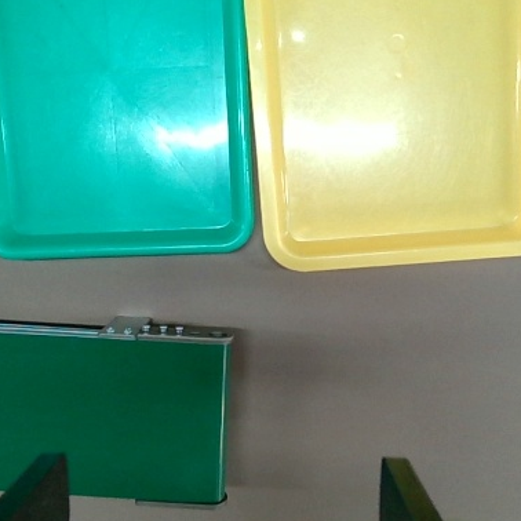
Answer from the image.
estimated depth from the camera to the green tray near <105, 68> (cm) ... 48
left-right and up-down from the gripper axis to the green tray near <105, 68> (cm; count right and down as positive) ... [-13, -21]
